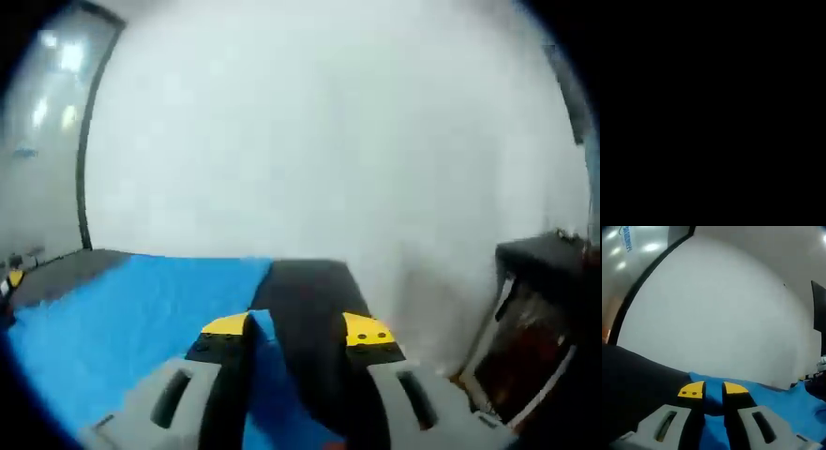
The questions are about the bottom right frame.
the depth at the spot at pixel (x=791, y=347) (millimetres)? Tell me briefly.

It's 1019mm away.

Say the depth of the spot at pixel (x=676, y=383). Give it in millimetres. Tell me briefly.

The camera is 305mm from the spot at pixel (x=676, y=383).

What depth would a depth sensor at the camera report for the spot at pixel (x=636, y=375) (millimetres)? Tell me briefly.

216mm or so.

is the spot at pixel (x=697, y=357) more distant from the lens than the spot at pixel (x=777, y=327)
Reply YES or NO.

NO

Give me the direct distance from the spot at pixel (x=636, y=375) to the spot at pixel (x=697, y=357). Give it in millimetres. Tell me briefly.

About 446mm, straight-line.

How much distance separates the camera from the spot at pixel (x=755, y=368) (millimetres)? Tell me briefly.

The spot at pixel (x=755, y=368) sits about 783mm away.

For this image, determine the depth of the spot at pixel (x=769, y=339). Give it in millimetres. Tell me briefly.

Depth: 877mm.

